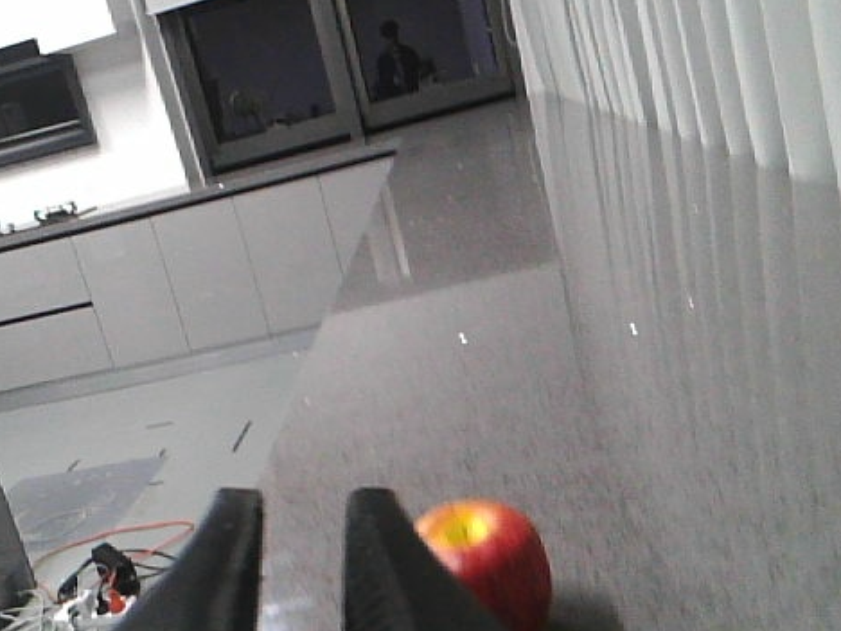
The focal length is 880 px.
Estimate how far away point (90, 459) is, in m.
3.593
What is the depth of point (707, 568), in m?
0.467
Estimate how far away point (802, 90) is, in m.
1.186
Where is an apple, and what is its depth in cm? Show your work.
Pixel: (496, 568)
Endpoints: (447, 503), (550, 606)
Span in pixels = √((550 - 447)² + (606 - 503)²) = 146 px
True span ≈ 7.1 cm
Depth = focal length × true span / span in pixels = 880 × 7.1 / 146 = 42.8 cm
